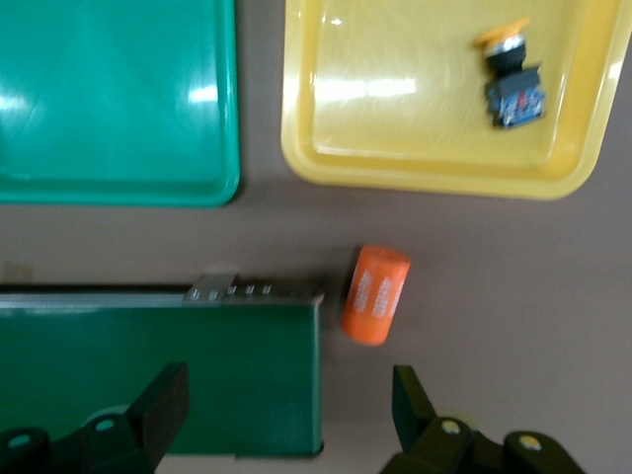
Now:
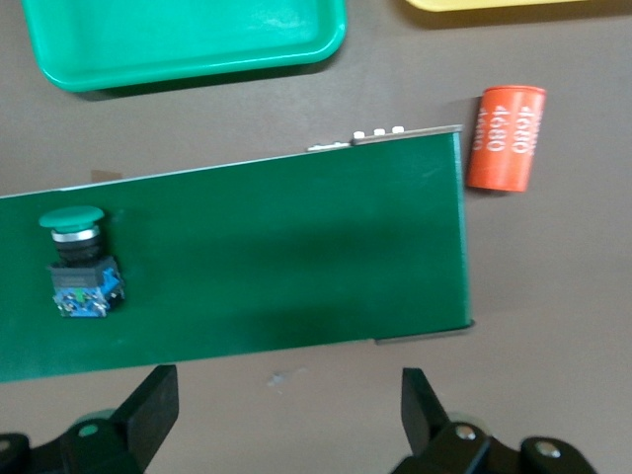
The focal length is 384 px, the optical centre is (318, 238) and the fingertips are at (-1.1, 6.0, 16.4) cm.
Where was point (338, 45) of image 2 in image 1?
[232, 195]
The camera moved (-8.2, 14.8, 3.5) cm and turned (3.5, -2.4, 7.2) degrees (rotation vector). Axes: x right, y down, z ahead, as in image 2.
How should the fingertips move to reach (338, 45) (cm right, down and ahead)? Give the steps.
Same point in image 1: (232, 195)
Lens distortion: small
With the camera's turn undone = (232, 195) rotated by (-3.5, 2.4, -7.2) degrees = (246, 229)
Parallax in y = 229 - 45 = 184 px
Pixels from centre = 229 - 238 = -9 px
Depth = (focal length · move down - pixels from centre · move ahead) / parallax = (384 · 14.8 - (-9) · 3.5) / 184 = (5683.2 - (-31.5)) / 184 = 5714.7 / 184 = 31.1 cm
Right of the camera = (x - centre x) · depth / focal length = (338 - 318) · 31.1 / 384 = 1.6 cm
Down from the camera = (y - centre y) · depth / focal length = (45 - 238) · 31.1 / 384 = -15.6 cm
Offset = (right, down, depth) - fingertips = (1.6, -15.6, 31.1) - (-1.1, 6.0, 16.4) = (2.7, -21.6, 14.7) cm
Would the fingertips close on that exact spot? no
